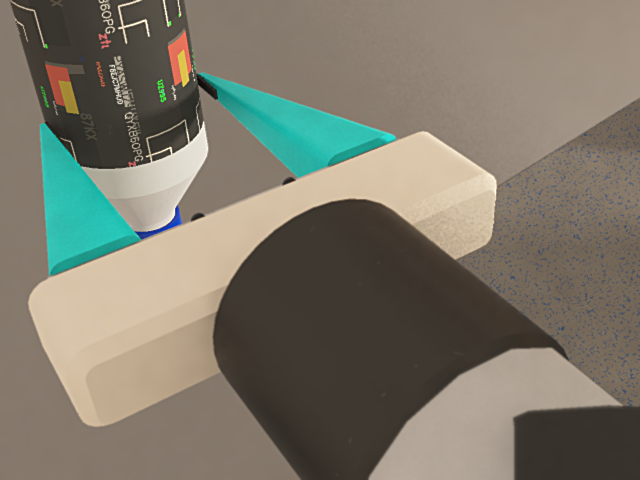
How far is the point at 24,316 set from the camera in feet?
5.530

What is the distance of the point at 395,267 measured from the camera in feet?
0.691

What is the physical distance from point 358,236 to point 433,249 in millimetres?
21

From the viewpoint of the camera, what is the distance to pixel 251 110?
338mm

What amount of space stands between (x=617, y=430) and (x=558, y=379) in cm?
3.9

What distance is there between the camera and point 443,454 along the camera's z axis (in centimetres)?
17.4

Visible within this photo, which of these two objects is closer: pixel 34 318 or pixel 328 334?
pixel 328 334

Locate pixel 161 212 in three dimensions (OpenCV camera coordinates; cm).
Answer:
(-7.2, -1.2, 38.3)

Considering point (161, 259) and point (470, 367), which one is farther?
point (161, 259)

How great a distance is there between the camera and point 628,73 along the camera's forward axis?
1.692 metres

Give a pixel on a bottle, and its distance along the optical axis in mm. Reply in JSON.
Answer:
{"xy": [120, 98], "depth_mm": 329}

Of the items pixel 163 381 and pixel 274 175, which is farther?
pixel 274 175

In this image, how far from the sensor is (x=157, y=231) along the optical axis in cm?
39.3

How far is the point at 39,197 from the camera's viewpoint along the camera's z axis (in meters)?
1.782

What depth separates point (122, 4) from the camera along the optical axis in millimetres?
309

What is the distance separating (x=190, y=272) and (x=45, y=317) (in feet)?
0.138

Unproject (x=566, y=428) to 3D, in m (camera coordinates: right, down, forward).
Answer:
(0.045, 0.034, 0.154)

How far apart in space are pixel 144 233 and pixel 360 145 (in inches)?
5.36
